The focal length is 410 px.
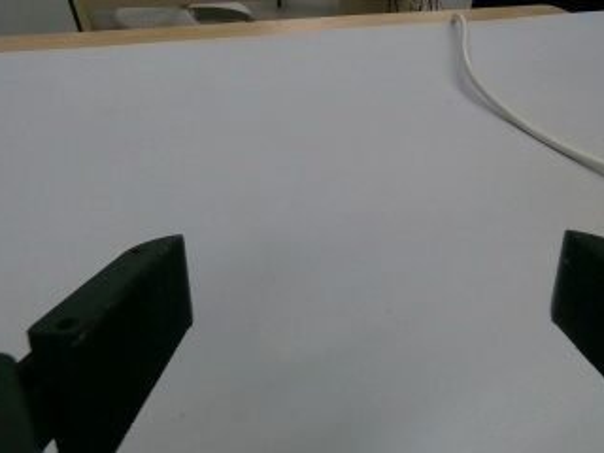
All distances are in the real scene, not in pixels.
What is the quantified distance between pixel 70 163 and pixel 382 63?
11.49 inches

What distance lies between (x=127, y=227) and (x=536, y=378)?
22.0 cm

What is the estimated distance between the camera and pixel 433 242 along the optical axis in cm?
23.2

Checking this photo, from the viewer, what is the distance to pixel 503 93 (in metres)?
0.369

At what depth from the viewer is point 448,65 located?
0.410m

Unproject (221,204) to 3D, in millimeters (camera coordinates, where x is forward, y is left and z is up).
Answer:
(249, 47, 13)

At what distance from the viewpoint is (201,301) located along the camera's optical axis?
202 millimetres

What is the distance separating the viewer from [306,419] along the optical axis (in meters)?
0.162

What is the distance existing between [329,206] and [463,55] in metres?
0.267

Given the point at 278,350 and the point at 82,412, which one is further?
the point at 278,350

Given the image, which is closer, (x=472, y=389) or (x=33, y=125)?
(x=472, y=389)

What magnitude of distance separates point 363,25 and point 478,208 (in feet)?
1.195

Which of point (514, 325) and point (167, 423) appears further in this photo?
point (514, 325)

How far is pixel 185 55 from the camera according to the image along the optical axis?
15.62 inches

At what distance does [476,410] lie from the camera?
0.164 metres

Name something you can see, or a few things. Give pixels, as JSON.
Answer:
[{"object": "cable", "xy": [533, 133]}]

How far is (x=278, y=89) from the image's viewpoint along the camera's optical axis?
1.163ft

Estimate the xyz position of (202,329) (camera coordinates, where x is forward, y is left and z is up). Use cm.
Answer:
(19.0, 4.5, -4.7)
